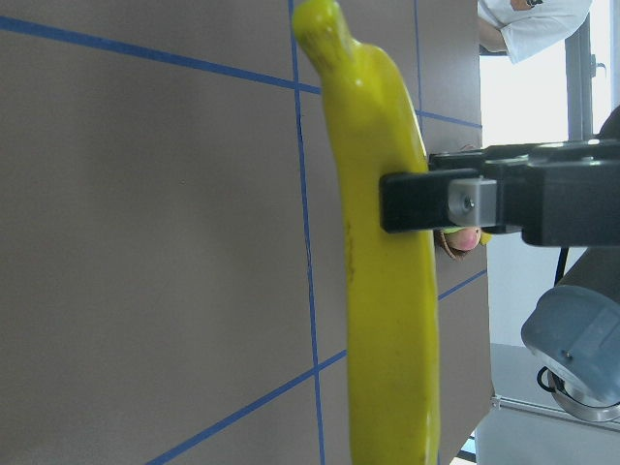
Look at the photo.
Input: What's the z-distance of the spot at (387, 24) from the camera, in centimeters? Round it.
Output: 80 cm.
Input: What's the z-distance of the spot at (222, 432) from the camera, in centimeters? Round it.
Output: 51 cm.
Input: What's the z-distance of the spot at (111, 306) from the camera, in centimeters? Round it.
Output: 41 cm.
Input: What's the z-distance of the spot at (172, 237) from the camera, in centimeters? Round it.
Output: 46 cm.
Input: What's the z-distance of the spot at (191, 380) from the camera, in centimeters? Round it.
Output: 48 cm.
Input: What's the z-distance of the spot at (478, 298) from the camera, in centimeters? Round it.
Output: 119 cm.
